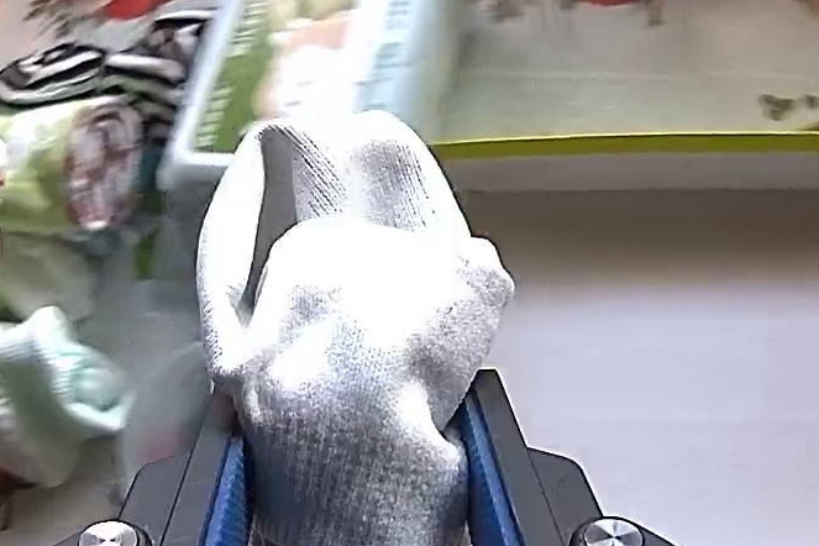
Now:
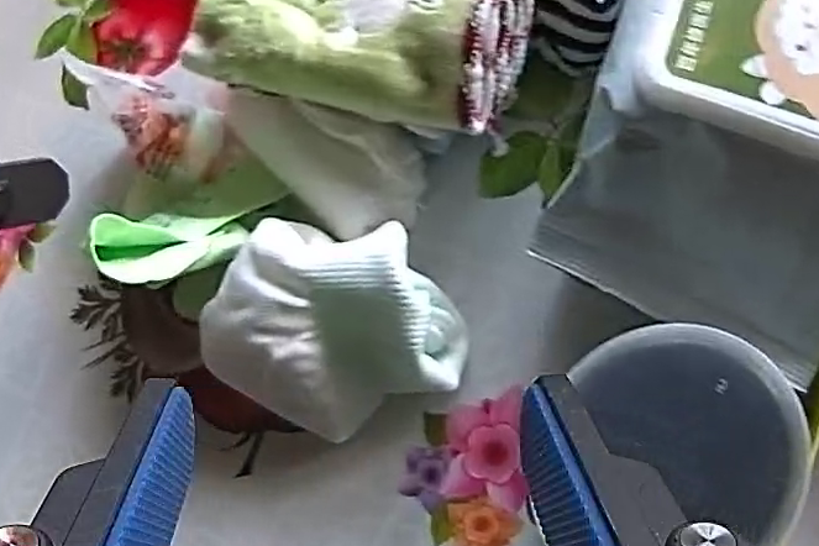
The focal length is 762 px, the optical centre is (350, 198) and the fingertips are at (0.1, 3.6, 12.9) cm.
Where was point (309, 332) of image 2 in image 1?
[1, 399]
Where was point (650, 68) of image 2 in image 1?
[177, 151]
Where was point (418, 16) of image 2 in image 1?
[38, 151]
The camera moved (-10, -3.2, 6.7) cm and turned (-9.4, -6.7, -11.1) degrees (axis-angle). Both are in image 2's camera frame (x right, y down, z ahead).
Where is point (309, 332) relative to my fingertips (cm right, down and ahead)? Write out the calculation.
In image 1: (1, 399)
Lens distortion: too large to triangulate
Depth by eye: about 22.6 cm
Right of the camera = (x - centre x) * depth / focal length = (309 - 350) * 22.6 / 762 = -1.2 cm
Down from the camera = (y - centre y) * depth / focal length = (332 - 198) * 22.6 / 762 = 4.0 cm
From the fingertips = (right, down, depth) - fingertips = (-1.2, 4.0, 22.6) - (0.1, 3.6, 12.9) = (-1.3, 0.4, 9.7) cm
Between the fingers? no
